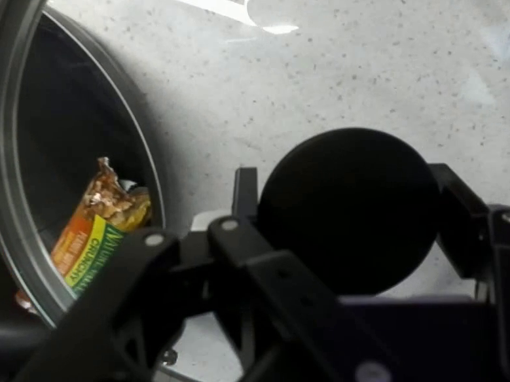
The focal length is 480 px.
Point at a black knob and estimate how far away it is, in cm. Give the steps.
Location: (348, 222)
Edges: (287, 154), (424, 259)
Span in the image = √((424 - 287)² + (259 - 154)²) = 173 px
Physical span ≈ 5.5 cm
Depth = focal length · physical span / span in the image = 480 · 5.5 / 173 = 15.3 cm
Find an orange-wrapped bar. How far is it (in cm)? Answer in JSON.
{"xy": [99, 228], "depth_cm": 29.8}
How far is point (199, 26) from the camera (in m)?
0.289
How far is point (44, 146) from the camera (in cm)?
31.4
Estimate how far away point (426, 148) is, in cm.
29.6
